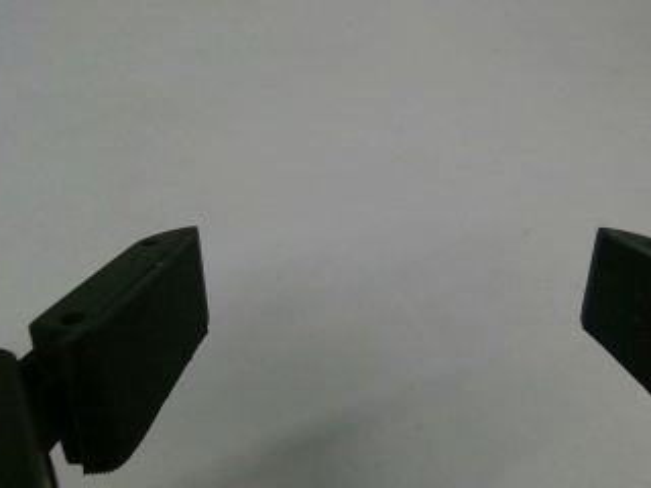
Q1. which is nearer, the spot at pixel (464, 78) or the spot at pixel (367, 405)
A1. spot at pixel (367, 405)

Q2. For this photo, is the spot at pixel (202, 468) or the spot at pixel (180, 240) closer to the camera?
A2. spot at pixel (180, 240)

Q3. Which of the spot at pixel (617, 127) and the spot at pixel (450, 263) is the camera farther from?
A3. spot at pixel (617, 127)

Q4. Depth estimate for the spot at pixel (489, 308), please. Use centimeters. Digits only.
A4. 18.0

